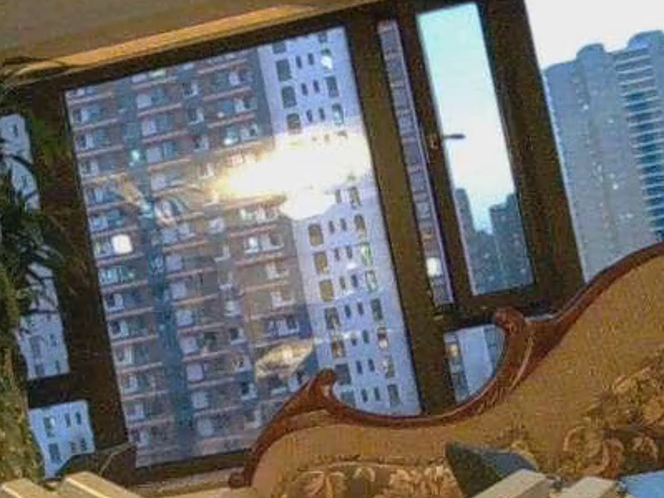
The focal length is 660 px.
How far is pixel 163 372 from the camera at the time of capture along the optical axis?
2600 mm

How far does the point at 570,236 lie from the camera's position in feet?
8.79

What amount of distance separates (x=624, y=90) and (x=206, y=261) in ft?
5.86

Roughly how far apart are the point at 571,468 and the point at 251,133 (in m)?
1.73

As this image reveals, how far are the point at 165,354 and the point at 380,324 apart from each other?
2.914 ft

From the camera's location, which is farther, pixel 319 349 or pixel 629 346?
pixel 319 349

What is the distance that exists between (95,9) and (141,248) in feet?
3.00

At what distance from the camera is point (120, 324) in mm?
2601

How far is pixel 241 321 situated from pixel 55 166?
3.280 ft

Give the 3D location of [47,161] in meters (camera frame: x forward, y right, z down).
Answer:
(2.612, -1.170, -0.362)

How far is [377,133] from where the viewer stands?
8.911 feet

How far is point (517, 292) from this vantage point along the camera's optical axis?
2644 mm

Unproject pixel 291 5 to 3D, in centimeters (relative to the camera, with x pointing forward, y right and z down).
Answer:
(264.2, -16.7, -95.0)

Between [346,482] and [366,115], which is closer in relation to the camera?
[346,482]

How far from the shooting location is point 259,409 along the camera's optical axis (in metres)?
2.61

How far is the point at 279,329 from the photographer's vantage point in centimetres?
264.5

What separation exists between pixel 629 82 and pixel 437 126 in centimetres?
83.9

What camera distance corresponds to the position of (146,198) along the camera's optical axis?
2.65 metres

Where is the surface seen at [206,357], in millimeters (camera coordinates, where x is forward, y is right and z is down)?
(2617, -514, 443)

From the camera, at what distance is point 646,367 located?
5.558 feet

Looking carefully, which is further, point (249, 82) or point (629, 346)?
point (249, 82)
